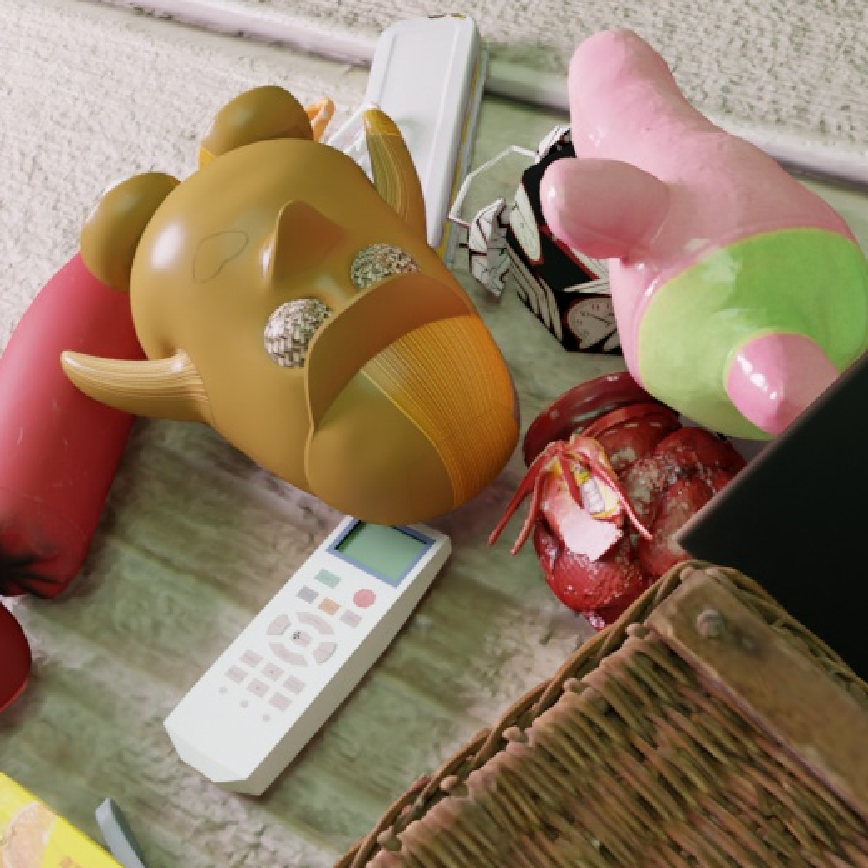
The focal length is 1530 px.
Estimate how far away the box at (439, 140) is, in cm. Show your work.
Edges: (469, 17), (429, 244)
True span across the line of sight ≈ 12.6 cm
Span in the image = √((469 − 429)² + (244 − 17)²) = 230 px
Distance = focal length × true span ÷ span in the image = 1530 × 12.6 ÷ 230 = 83.8 cm
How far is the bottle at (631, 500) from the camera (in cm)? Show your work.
Edges: (677, 413), (555, 597)
True span across the line of sight ≈ 8.9 cm
Span in the image = √((677 − 555)² + (597 − 413)²) = 221 px
Distance = focal length × true span ÷ span in the image = 1530 × 8.9 ÷ 221 = 61.6 cm
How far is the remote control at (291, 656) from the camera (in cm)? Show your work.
Edges: (426, 526), (206, 779)
True span across the line of sight ≈ 14.4 cm
Span in the image = √((426 − 206)² + (779 − 526)²) = 335 px
Distance = focal length × true span ÷ span in the image = 1530 × 14.4 ÷ 335 = 65.8 cm
